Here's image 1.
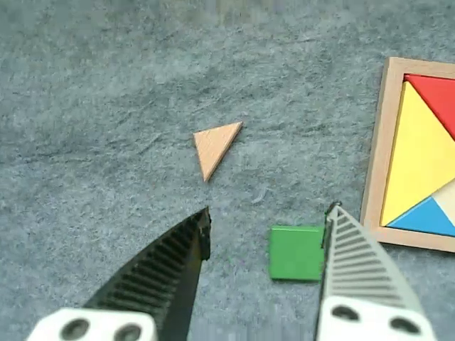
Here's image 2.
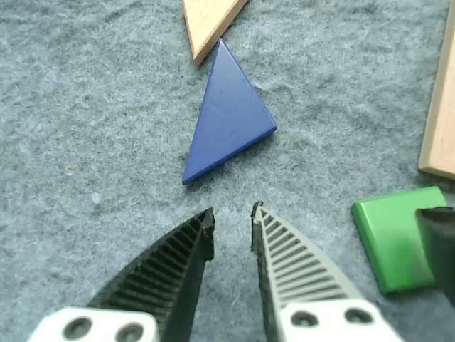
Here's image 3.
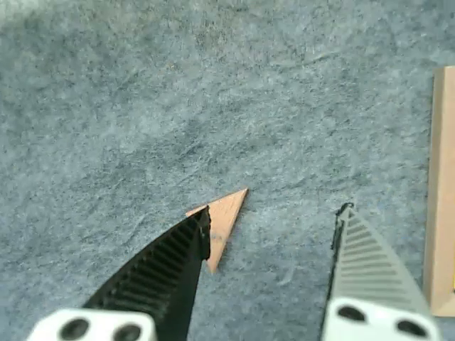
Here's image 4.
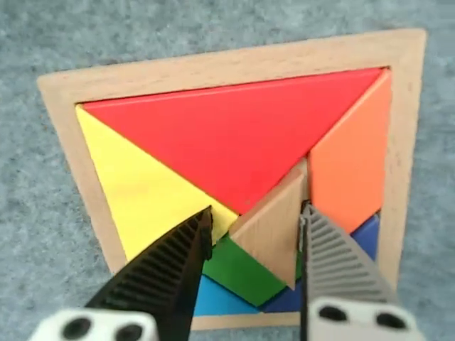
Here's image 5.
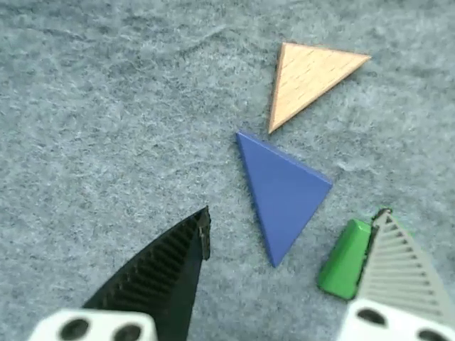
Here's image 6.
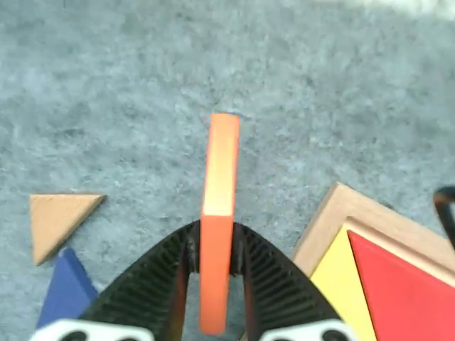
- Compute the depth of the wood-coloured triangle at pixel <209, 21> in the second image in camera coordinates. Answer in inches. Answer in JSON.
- {"value_in": 5.6}
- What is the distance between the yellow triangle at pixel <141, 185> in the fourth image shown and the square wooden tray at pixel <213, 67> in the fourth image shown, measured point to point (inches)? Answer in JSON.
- {"value_in": 1.9}
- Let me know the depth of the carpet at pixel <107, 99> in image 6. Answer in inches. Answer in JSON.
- {"value_in": 5.5}
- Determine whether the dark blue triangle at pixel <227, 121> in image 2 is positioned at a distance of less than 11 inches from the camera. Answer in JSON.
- {"value": true}
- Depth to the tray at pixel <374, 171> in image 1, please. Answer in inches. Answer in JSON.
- {"value_in": 8.1}
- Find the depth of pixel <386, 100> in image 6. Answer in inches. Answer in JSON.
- {"value_in": 5.0}
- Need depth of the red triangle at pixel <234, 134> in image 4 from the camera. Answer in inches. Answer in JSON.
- {"value_in": 4.0}
